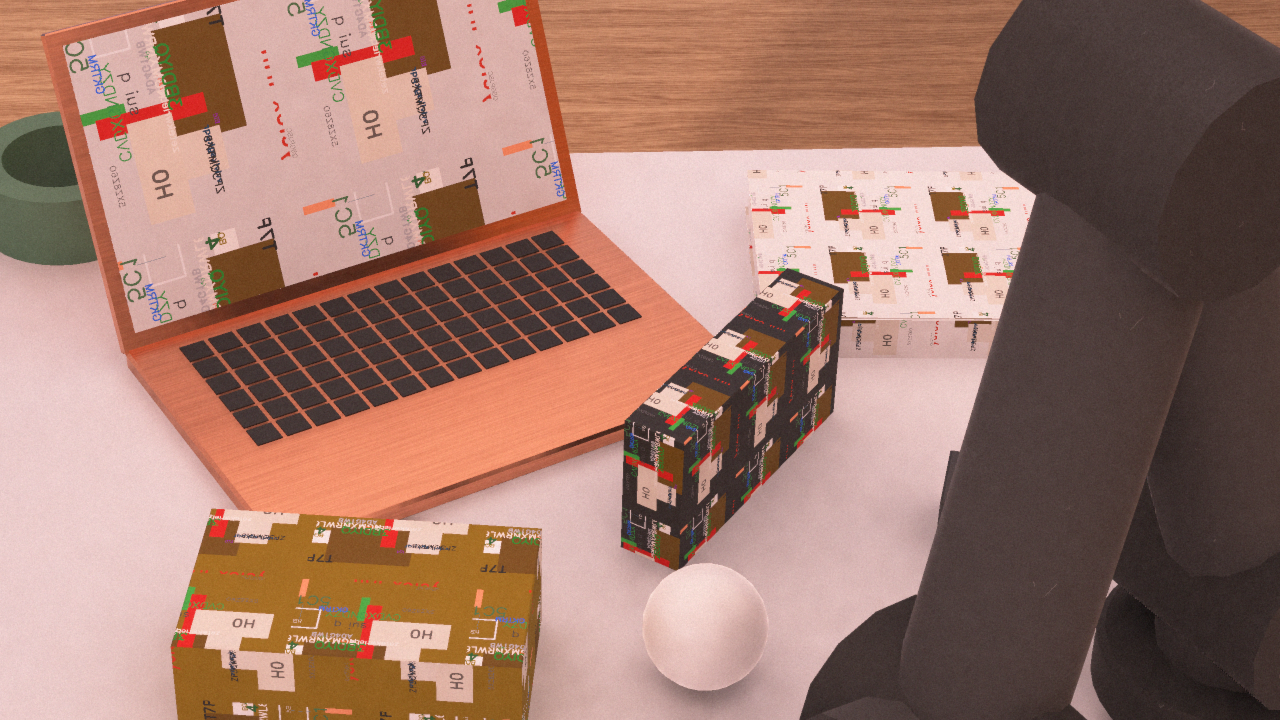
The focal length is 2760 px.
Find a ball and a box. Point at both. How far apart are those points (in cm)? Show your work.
Ball: pixel (705, 627), depth ~ 142.3 cm
Box: pixel (729, 418), depth ~ 153.0 cm
Gap across the image ~ 10.7 cm
Depth gap = 153.0 - 142.3 = 10.7 cm
Total distance = sqrt(gap across the image**2 + depth gap**2) = sqrt(10.7**2 + 10.7**2) = 15.1 cm
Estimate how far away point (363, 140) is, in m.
1.734
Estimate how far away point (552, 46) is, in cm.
366.5
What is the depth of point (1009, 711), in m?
1.282
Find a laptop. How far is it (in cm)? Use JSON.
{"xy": [355, 247], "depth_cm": 174.1}
